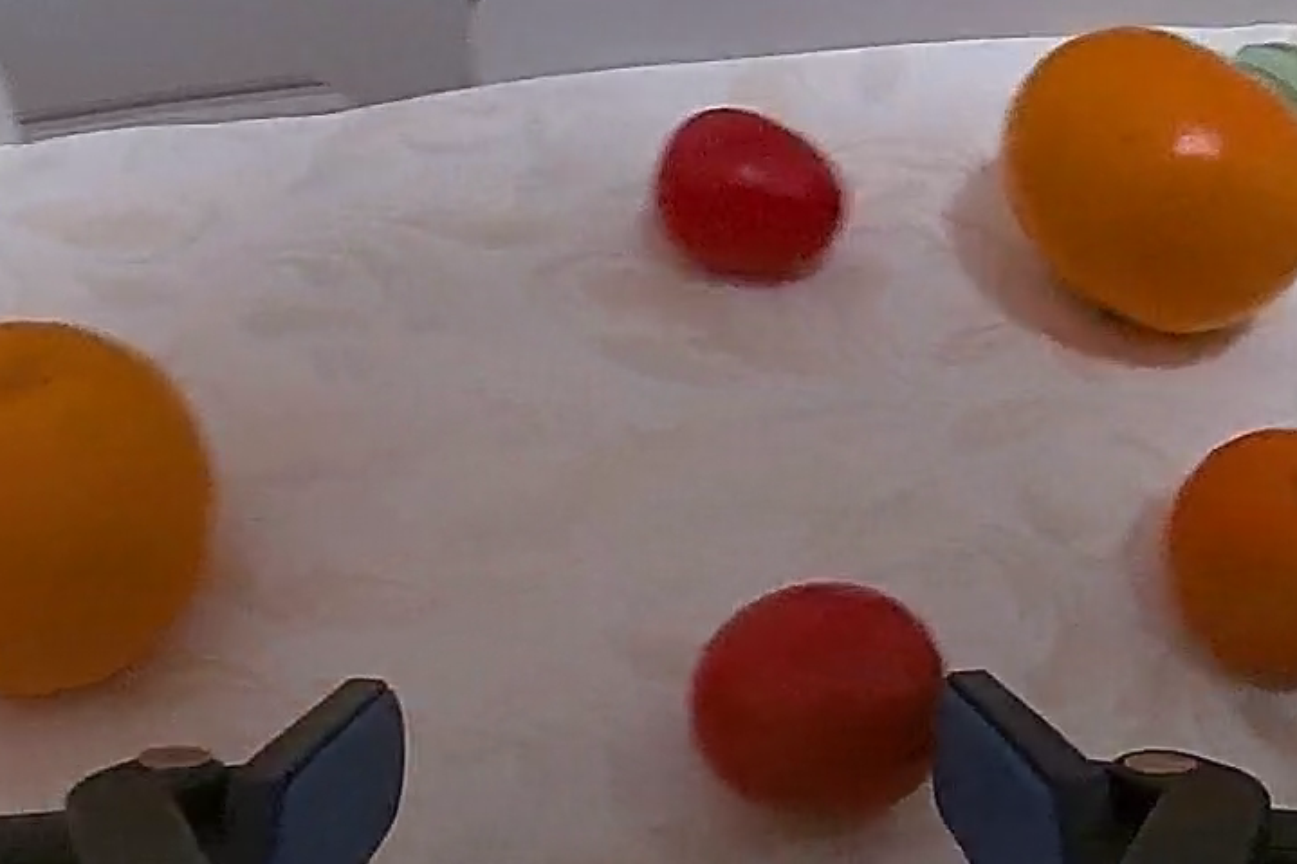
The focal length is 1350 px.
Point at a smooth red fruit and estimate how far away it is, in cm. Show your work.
Position in the image: (812, 693)
Endpoints: (800, 809), (830, 582)
Span in pixels = sqrt((830 - 800)^2 + (809 - 582)^2) = 229 px
Actual span: about 2.9 cm
Depth = focal length * actual span / span in pixels = 1350 * 2.9 / 229 = 17.1 cm
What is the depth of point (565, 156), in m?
0.27
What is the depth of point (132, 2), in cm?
113.4
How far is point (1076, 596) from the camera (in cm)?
19.7
